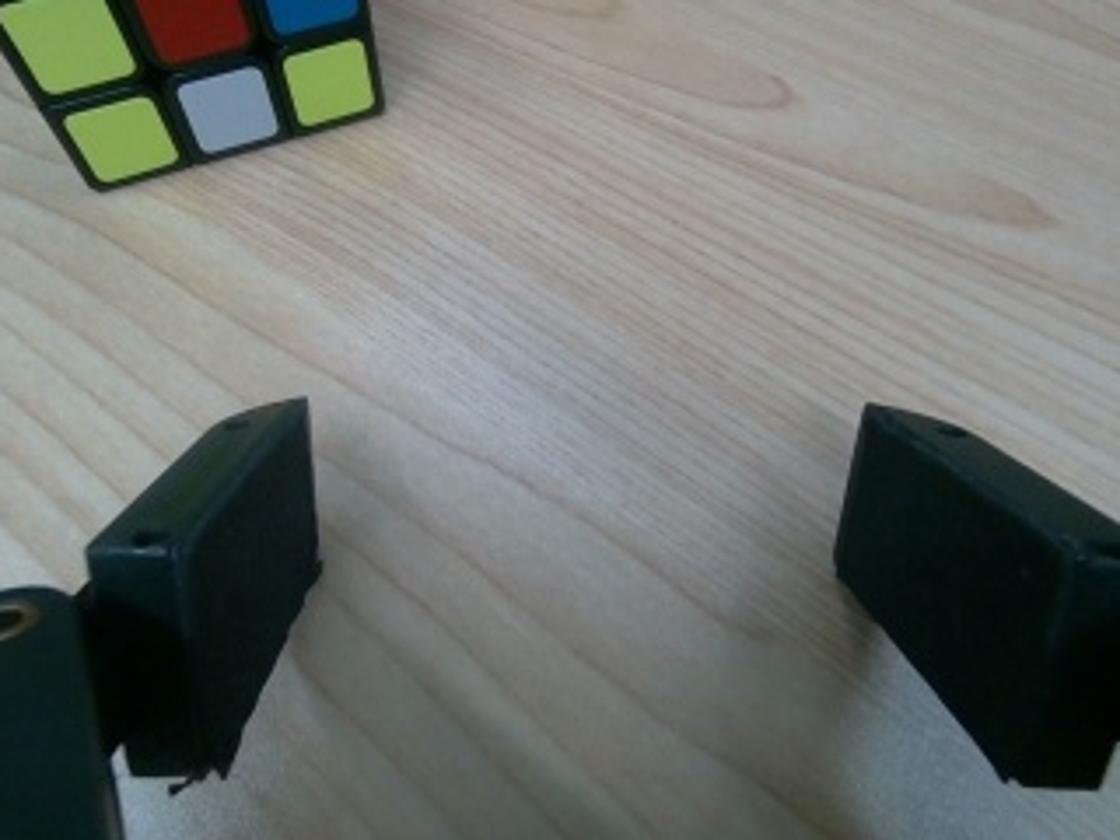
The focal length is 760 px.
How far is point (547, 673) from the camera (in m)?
0.10
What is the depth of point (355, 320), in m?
0.12
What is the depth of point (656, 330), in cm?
12.1
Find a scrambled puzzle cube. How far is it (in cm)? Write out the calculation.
Position in the image: (173, 82)
Edges: (29, 94), (379, 94)
Span in pixels = 379 - 29 = 350 px
True span ≈ 5.6 cm
Depth = focal length · true span / span in pixels = 760 · 5.6 / 350 = 12.2 cm
